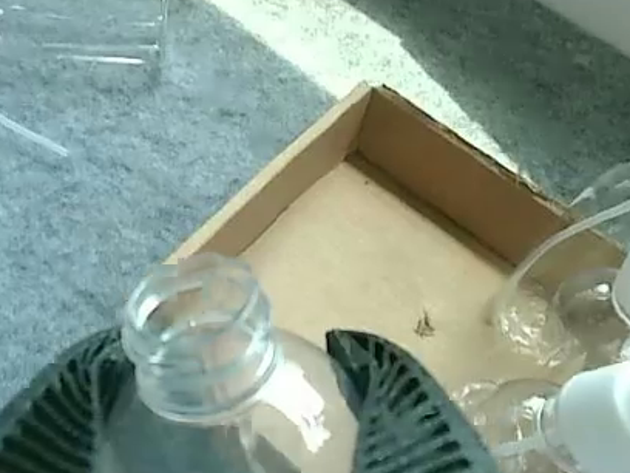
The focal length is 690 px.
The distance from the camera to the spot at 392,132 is 31.5 centimeters.
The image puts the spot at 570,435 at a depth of 15.8 centimeters.
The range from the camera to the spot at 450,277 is 31.0 centimeters.
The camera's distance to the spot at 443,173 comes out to 31.3 centimeters.
